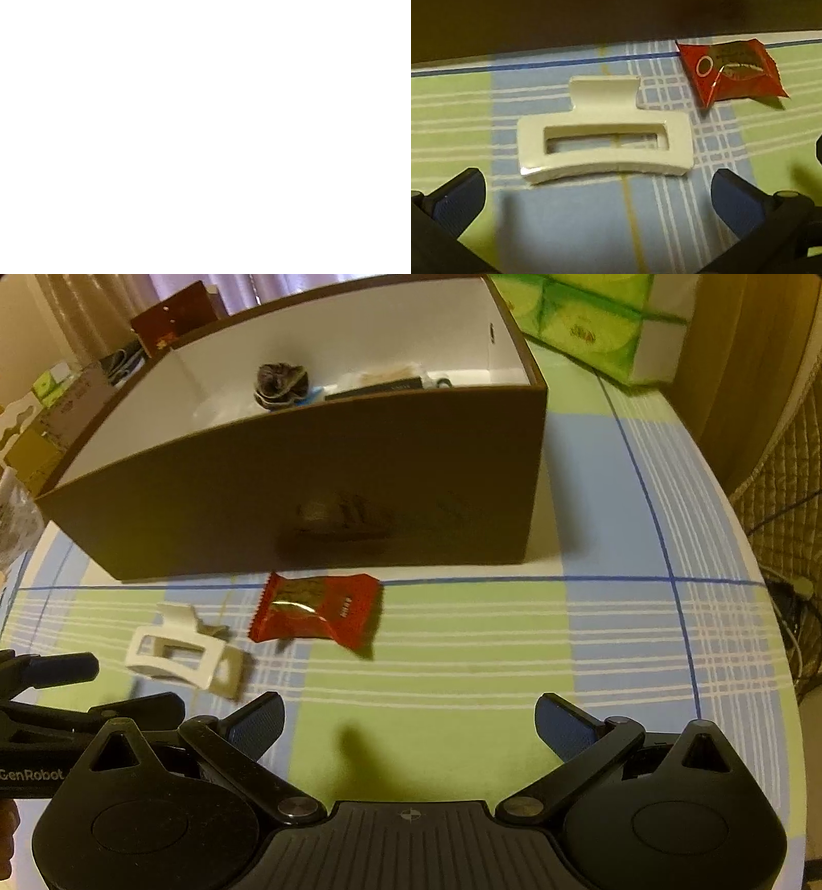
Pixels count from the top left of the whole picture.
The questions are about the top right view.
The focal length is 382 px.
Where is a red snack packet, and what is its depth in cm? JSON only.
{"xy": [732, 72], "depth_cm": 21.2}
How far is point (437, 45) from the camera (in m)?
0.21
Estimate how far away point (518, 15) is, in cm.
19.8
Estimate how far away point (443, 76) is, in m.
0.22
